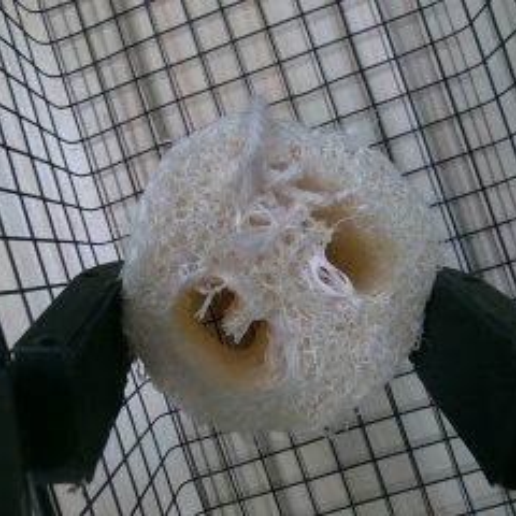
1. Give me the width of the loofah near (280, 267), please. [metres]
0.058 metres
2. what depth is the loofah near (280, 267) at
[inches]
3.1 inches
